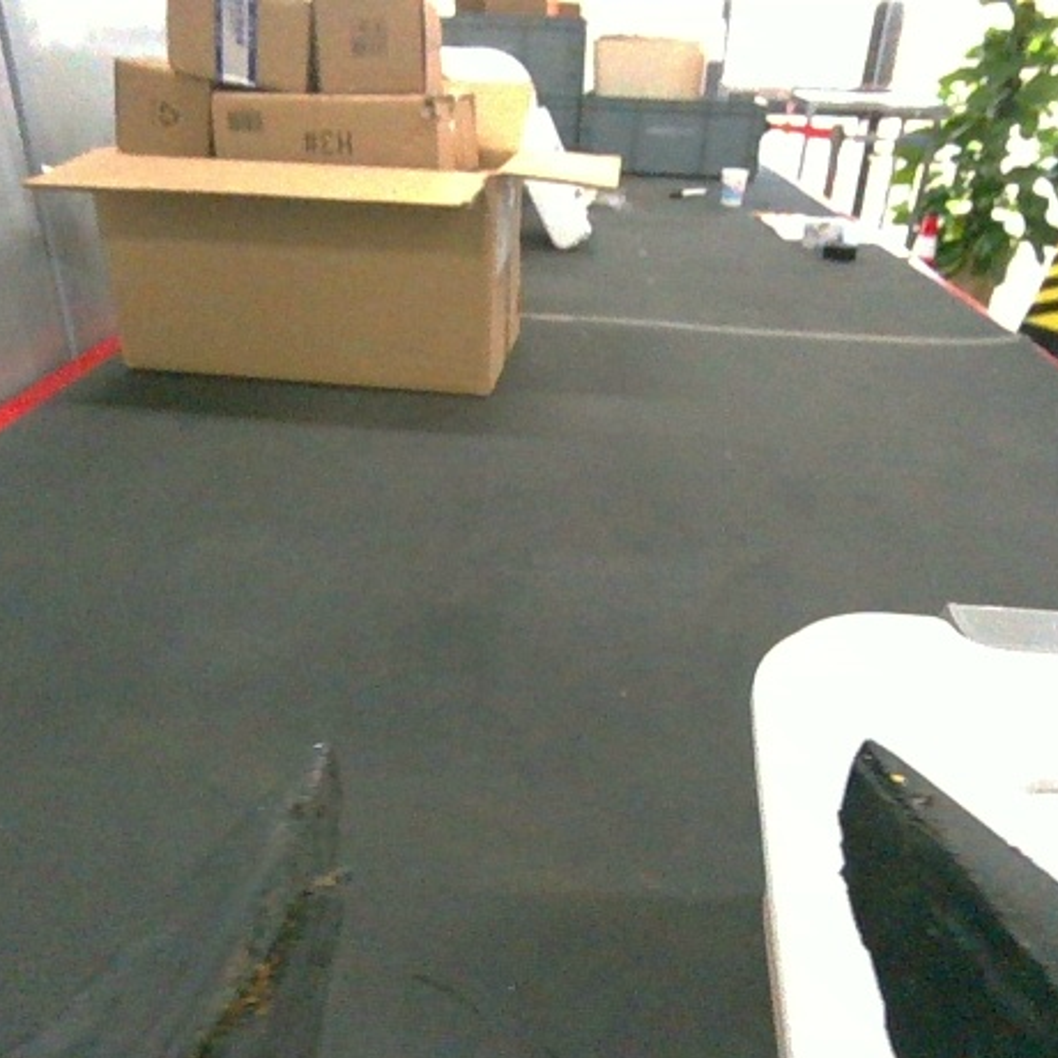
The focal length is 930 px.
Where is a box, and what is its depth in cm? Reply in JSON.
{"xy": [249, 44], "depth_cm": 101.5}
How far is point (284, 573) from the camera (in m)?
0.74
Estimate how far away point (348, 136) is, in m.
1.00
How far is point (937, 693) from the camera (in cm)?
37.7
